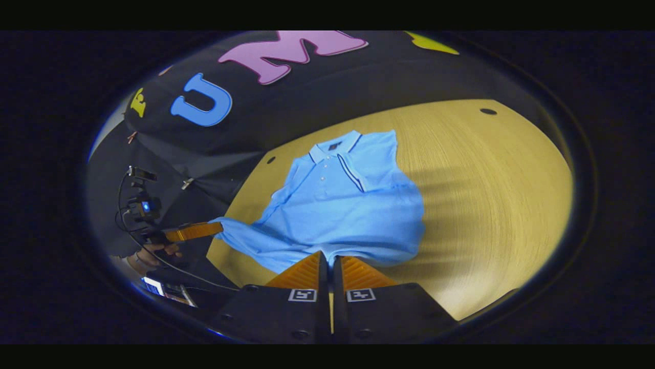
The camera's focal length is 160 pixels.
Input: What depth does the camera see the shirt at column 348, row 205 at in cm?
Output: 28.3
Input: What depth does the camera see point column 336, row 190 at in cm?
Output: 32.7
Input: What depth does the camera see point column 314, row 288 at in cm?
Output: 8.0
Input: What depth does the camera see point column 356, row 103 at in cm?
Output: 44.0
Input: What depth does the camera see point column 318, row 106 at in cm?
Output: 46.1
